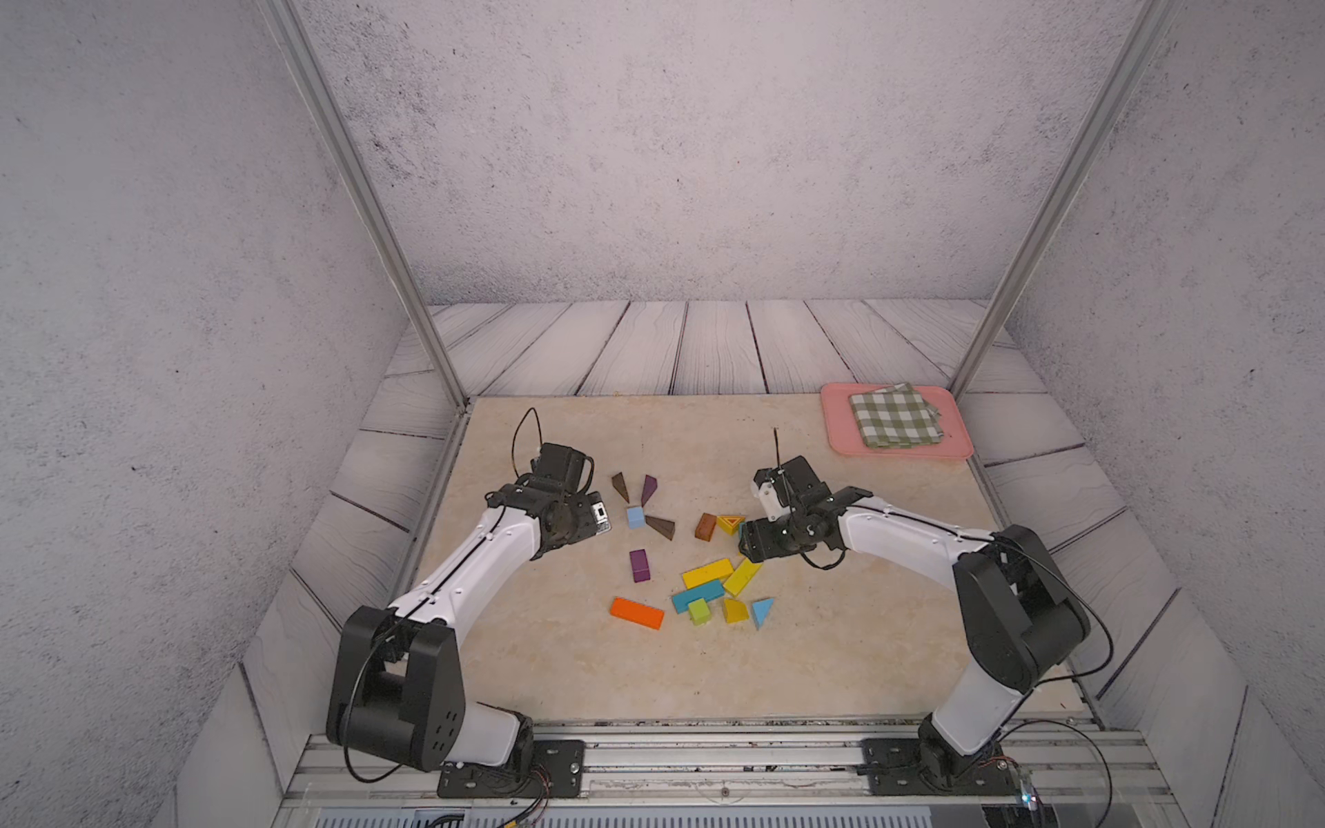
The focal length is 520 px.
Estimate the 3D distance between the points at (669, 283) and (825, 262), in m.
0.310
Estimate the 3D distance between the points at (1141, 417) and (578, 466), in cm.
82.4
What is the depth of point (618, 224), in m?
0.960
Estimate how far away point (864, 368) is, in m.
1.224
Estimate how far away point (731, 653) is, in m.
0.857
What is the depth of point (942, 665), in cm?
84.3
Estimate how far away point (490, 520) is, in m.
0.579
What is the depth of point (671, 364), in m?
1.203
